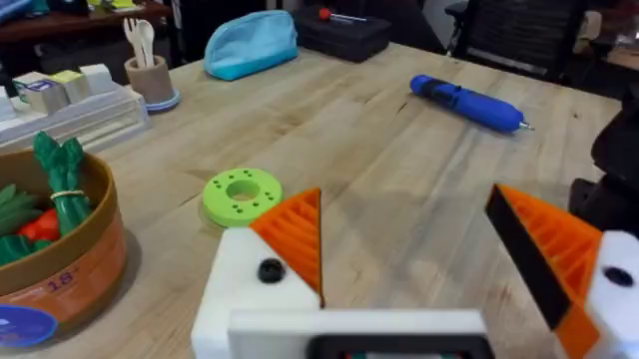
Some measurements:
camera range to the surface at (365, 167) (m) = 0.50
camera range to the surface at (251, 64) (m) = 0.69
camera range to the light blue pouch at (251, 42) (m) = 0.70
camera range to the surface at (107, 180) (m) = 0.30
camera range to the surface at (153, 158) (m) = 0.48
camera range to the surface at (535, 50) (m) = 1.52
